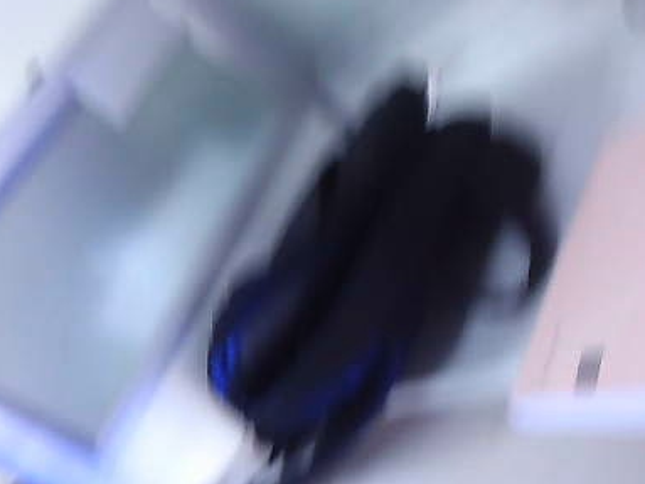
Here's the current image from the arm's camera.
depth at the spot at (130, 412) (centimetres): 87
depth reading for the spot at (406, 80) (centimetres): 68
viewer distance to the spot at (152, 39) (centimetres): 99
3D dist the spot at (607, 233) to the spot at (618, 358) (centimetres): 10
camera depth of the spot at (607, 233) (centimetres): 48
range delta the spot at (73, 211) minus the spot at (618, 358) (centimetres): 50
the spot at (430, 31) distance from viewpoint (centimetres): 92
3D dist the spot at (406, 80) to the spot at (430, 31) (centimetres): 26
